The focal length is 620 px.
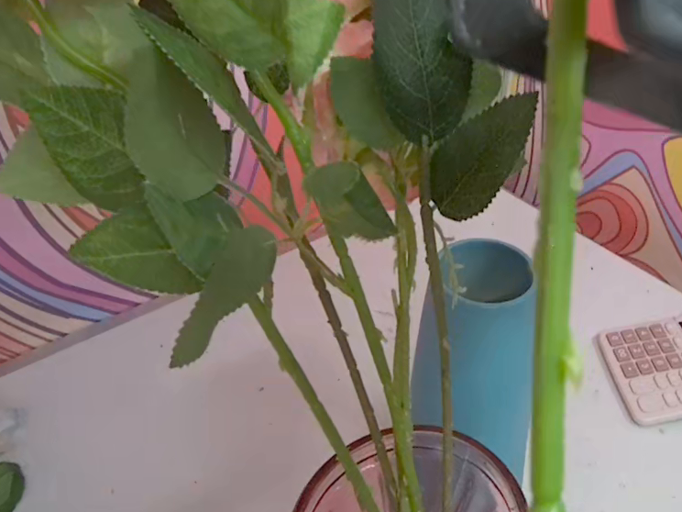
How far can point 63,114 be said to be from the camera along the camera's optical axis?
0.784 ft

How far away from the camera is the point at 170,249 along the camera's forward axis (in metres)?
0.239

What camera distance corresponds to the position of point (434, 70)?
0.722 ft

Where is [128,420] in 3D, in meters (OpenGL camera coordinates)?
(-0.163, -0.127, -0.601)

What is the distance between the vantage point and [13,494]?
54.2cm

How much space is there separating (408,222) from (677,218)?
2.052ft

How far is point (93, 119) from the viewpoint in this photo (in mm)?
237

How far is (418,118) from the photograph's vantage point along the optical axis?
0.226m

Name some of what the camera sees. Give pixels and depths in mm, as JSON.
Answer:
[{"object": "blue vase", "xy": [484, 345], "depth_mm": 374}, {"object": "calculator", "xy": [678, 360], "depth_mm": 573}]

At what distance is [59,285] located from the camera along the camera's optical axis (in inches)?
27.38

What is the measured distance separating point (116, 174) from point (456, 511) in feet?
0.628

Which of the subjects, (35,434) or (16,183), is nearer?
(16,183)

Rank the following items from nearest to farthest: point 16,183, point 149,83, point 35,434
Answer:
point 149,83, point 16,183, point 35,434

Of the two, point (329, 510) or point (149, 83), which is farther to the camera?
point (329, 510)

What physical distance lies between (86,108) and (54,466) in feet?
1.344

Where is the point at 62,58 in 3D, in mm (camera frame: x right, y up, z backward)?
(-88, 63, -243)

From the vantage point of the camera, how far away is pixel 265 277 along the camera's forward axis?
0.236 meters

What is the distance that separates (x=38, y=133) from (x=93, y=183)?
2.2cm
